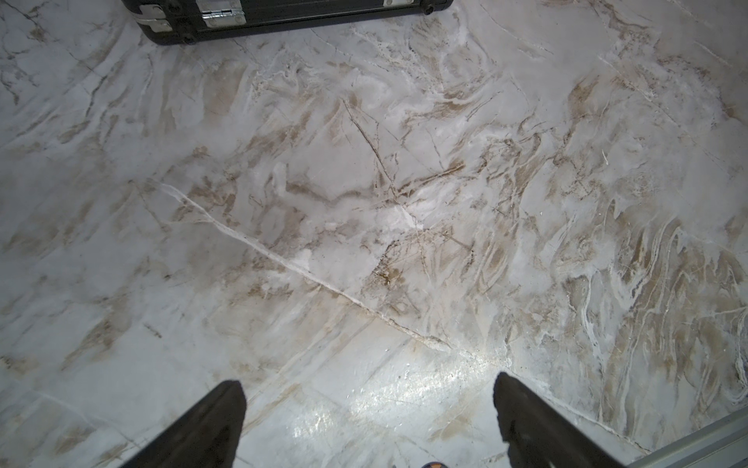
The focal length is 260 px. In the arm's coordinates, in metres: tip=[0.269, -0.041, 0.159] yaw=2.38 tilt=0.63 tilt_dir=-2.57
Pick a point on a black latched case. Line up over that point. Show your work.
Black latched case: at (175, 22)
Where the gripper would land: (343, 324)
Error right in the image ~ -0.140 m
Error up in the image ~ 0.230 m
Image right, in the arm's axes = (cos(yaw), sin(yaw)) = (cos(2.38), sin(2.38)) = (-0.724, 0.690)
Image up, in the arm's axes = (-sin(yaw), cos(yaw)) = (-0.690, -0.724)
Move = error right * image right + error up * image up = -0.140 * (-0.724, 0.690) + 0.230 * (-0.690, -0.724) = (-0.057, -0.263) m
Goal = tip + move = (0.269, -0.041) + (-0.057, -0.263) = (0.212, -0.304) m
Length of the move = sqrt((-0.057)**2 + (-0.263)**2) = 0.269 m
Lined up before moving (within 0.02 m)? 0.269 >= 0.02, so no
